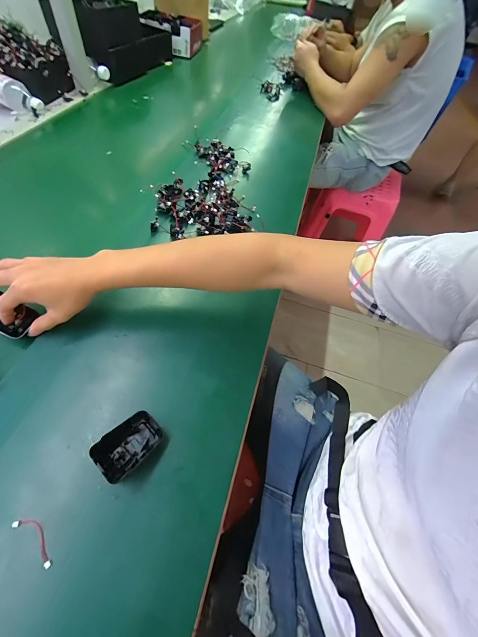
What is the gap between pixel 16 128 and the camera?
60.5cm

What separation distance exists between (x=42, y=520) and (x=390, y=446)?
368 mm

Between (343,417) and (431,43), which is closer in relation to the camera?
(343,417)

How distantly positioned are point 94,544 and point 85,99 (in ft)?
3.42

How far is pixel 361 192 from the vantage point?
1107 mm

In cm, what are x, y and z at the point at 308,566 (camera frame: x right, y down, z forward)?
(8.4, 30.3, 37.4)

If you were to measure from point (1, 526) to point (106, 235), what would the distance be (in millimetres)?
1038

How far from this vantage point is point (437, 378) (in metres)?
0.23

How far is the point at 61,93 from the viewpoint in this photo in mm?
660

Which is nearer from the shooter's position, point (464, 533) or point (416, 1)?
point (464, 533)

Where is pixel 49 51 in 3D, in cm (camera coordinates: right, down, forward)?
(-50.8, -71.7, 61.8)

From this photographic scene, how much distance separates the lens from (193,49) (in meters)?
0.98

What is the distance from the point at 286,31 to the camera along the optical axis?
4.104ft

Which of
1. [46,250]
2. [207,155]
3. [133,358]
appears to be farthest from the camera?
[46,250]

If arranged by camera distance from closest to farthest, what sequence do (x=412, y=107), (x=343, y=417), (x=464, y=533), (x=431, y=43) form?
(x=464, y=533) < (x=343, y=417) < (x=431, y=43) < (x=412, y=107)

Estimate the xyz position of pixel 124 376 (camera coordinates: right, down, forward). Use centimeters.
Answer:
(-14.9, 7.1, 34.7)

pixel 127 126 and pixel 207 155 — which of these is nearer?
pixel 207 155

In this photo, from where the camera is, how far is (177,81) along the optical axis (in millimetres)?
1015

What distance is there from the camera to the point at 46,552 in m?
0.26

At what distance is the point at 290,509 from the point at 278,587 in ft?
0.27

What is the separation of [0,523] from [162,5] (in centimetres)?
179.2

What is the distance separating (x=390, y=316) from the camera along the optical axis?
26.7 cm

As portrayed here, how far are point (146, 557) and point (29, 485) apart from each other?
136 mm
